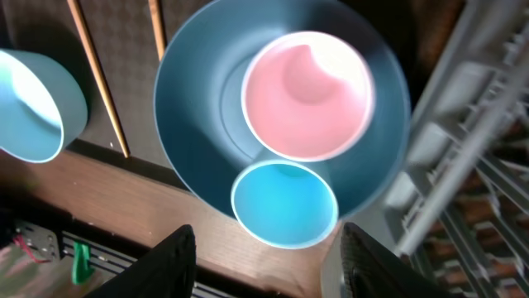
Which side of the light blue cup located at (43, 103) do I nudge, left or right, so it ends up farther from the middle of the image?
Right
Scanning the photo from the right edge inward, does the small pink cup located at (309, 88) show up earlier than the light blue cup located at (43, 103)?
Yes
